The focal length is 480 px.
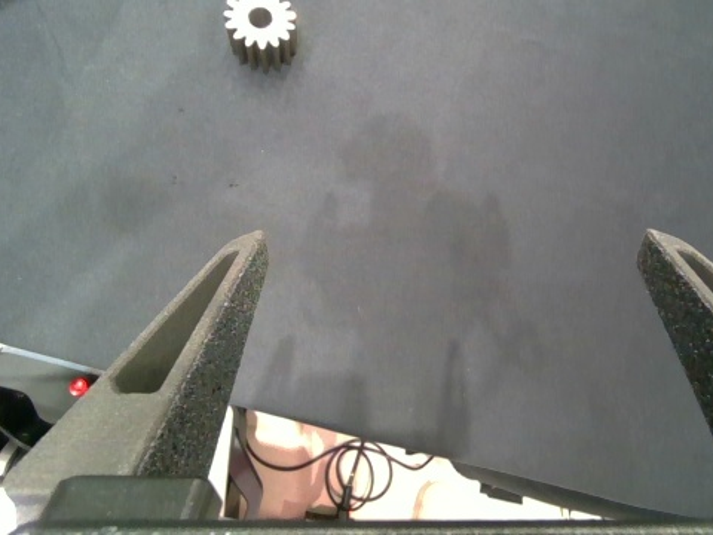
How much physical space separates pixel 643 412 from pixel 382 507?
0.85 m

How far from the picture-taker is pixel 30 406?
31.26 inches

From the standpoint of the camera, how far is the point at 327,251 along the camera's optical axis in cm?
30.8

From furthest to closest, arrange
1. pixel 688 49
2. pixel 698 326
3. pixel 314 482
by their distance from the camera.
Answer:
pixel 314 482
pixel 688 49
pixel 698 326

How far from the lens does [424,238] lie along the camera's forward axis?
1.032ft

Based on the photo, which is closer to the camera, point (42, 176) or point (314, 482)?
point (42, 176)

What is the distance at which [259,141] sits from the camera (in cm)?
31.6

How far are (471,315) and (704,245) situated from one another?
0.19m

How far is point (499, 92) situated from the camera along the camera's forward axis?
13.27 inches

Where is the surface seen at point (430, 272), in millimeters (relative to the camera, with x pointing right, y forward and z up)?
(48, 311, -3)

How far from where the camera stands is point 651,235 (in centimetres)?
11.3

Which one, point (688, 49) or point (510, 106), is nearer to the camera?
point (510, 106)

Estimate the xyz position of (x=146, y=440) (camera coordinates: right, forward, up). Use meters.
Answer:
(-0.030, 0.072, -0.025)

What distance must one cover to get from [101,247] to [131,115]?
3.30 inches

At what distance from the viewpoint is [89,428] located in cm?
7.5

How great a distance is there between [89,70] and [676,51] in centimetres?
42.3

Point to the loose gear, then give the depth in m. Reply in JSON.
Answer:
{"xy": [259, 24], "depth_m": 0.311}

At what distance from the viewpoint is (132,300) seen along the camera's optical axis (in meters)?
0.29
